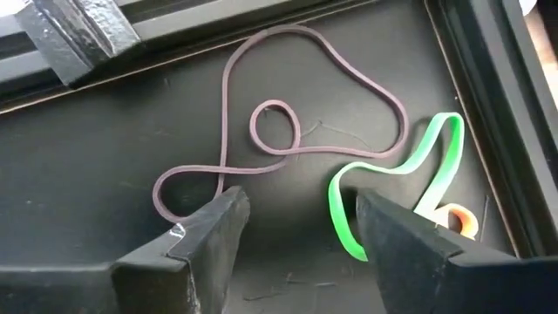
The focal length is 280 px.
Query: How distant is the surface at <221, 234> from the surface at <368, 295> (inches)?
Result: Going straight from the surface at <368, 295> to the surface at <221, 234> covers 2.9 inches.
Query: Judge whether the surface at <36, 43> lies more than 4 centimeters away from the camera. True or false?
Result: true
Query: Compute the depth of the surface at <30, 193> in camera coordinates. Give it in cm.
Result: The surface at <30, 193> has a depth from the camera of 10.1 centimeters.
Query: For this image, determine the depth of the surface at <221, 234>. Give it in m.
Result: The z-distance from the camera to the surface at <221, 234> is 0.078 meters.
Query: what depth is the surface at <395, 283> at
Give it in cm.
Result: In camera coordinates, the surface at <395, 283> has a depth of 7.8 centimeters.
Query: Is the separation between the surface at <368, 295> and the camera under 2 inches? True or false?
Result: false
